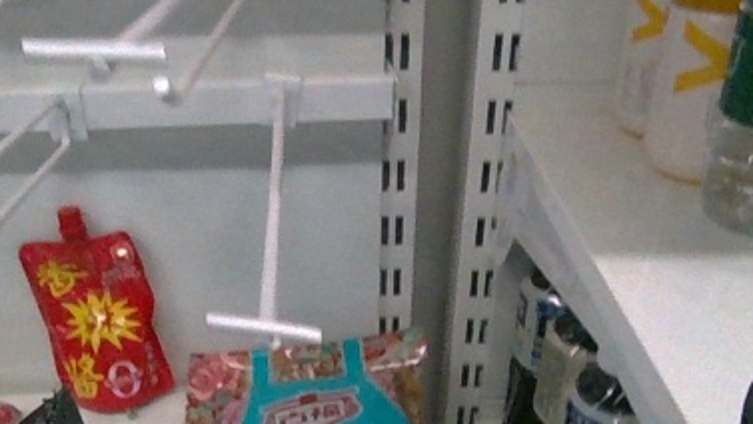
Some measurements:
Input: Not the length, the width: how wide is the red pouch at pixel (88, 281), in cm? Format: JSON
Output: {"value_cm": 8.9}
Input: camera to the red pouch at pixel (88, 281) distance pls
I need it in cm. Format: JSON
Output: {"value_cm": 63.5}
